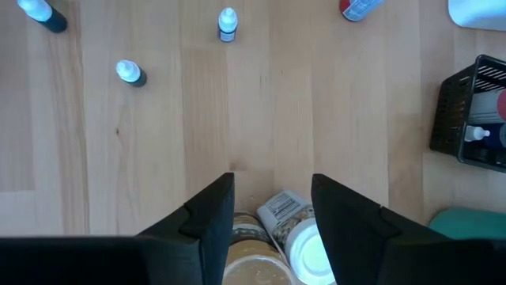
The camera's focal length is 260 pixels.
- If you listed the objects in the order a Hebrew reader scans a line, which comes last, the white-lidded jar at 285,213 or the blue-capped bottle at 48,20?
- the blue-capped bottle
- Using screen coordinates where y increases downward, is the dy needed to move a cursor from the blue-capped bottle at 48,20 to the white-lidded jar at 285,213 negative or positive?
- positive
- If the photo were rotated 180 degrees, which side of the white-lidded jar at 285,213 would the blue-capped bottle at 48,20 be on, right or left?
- right
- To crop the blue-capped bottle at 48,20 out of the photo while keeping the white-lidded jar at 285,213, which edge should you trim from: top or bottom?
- top
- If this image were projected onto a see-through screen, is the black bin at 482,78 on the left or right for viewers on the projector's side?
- right
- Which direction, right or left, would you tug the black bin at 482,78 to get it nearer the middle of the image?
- left
